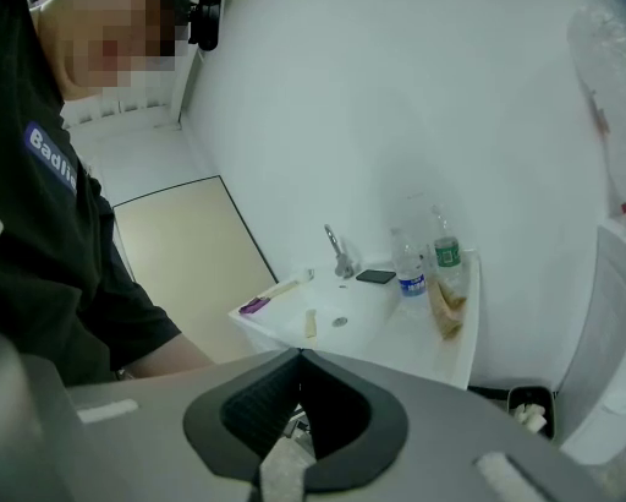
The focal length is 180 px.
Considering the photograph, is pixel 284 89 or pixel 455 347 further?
pixel 284 89

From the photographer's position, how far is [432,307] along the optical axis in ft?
1.269

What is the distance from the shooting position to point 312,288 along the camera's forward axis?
3.098ft

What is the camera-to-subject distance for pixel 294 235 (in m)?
1.069

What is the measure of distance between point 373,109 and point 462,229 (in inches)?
19.45

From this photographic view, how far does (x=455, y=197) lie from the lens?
0.481 meters

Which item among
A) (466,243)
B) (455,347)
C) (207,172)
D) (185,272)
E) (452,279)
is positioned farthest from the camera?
(207,172)

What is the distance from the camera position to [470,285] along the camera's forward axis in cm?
38.1

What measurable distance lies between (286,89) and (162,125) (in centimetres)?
168.6

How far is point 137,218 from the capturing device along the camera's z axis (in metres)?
0.968

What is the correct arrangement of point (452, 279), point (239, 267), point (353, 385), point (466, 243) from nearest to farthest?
point (353, 385) → point (452, 279) → point (466, 243) → point (239, 267)

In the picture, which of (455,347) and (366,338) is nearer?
(455,347)

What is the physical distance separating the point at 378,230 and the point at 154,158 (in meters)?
1.999

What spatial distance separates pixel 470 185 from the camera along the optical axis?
438 mm

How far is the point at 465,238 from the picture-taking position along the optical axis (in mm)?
501

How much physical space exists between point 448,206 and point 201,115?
190.7 cm

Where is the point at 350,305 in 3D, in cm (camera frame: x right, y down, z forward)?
(15.6, 22.6, 74.3)

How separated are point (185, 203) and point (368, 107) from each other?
131.9 centimetres

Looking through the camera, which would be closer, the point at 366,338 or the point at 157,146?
the point at 366,338

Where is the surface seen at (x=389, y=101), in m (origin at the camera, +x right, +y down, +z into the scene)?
(0.251, -0.490, 0.489)

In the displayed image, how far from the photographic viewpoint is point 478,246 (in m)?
0.476

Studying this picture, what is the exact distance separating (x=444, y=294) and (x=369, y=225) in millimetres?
402

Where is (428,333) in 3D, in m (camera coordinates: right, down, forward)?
(0.247, 0.174, 0.337)
